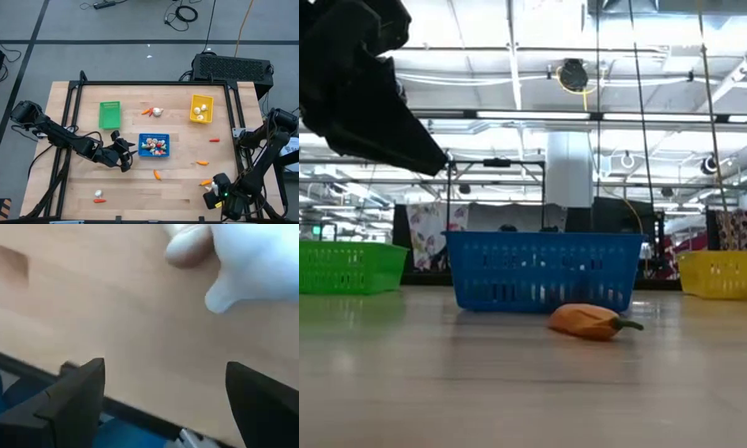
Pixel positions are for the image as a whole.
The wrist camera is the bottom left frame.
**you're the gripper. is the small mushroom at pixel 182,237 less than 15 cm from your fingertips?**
Yes.

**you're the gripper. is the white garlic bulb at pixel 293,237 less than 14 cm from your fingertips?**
Yes.

